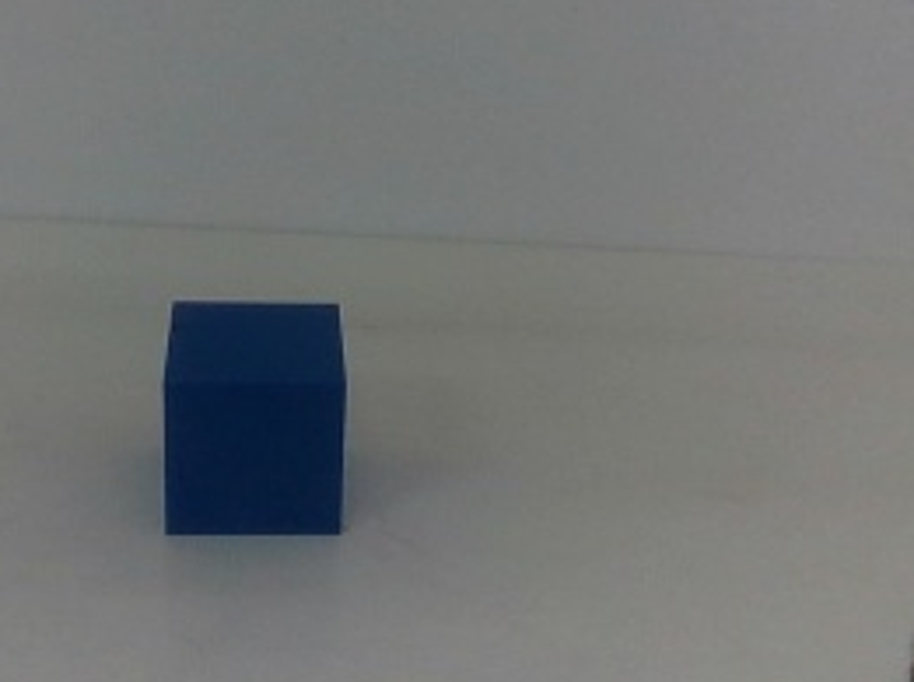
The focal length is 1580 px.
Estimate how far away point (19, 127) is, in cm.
65.9
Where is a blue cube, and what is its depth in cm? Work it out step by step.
Position in the image: (257, 354)
Edges: (255, 306), (255, 533)
Size in pixels = 533 - 306 = 227 px
Physical size ~ 6.7 cm
Depth = focal length * physical size / size in pixels = 1580 * 6.7 / 227 = 46.6 cm
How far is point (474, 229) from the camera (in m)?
0.666
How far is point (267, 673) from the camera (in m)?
0.399
